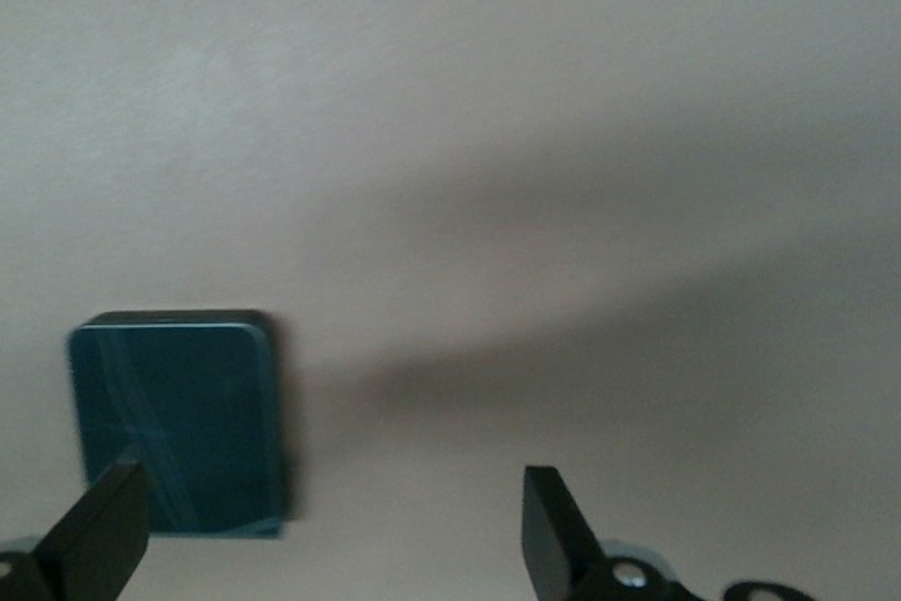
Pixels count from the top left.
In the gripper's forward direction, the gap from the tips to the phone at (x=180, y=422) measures 2.6 in.
